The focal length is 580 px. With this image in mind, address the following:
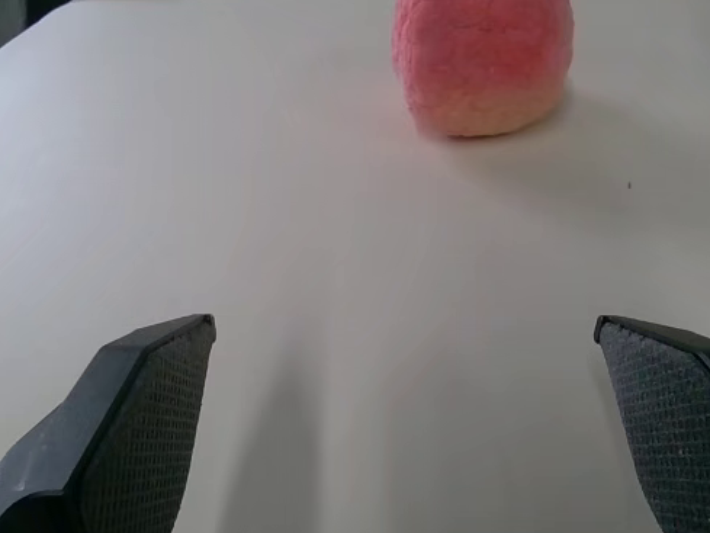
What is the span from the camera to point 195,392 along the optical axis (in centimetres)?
9.4

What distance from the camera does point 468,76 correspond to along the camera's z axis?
0.184m

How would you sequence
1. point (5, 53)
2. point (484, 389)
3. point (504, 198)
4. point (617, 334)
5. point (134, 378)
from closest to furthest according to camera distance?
1. point (134, 378)
2. point (617, 334)
3. point (484, 389)
4. point (504, 198)
5. point (5, 53)

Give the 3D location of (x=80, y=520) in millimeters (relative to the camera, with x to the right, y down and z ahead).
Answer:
(-28, 26, 57)

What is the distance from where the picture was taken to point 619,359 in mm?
93

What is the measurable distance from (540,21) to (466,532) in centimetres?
15.0

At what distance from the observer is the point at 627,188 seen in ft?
0.572

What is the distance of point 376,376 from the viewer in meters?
0.130

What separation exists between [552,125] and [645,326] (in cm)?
13.1

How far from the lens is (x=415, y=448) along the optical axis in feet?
0.381

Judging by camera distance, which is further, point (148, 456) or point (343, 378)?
point (343, 378)

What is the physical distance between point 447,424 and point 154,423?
0.214 feet

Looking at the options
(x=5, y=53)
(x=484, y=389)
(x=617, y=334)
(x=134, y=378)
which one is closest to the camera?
(x=134, y=378)

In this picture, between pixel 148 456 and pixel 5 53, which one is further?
pixel 5 53

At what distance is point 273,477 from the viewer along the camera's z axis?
11.4 centimetres

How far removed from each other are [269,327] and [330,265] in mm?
27

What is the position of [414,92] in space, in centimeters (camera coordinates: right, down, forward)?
(2.0, -5.7, 19.2)

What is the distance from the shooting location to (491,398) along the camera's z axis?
0.120 metres

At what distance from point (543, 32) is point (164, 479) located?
0.551ft

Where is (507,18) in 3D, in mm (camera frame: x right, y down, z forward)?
(46, -75, 176)

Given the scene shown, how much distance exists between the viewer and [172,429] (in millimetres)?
81

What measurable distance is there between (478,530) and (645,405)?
0.126 ft

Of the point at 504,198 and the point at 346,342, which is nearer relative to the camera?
the point at 346,342
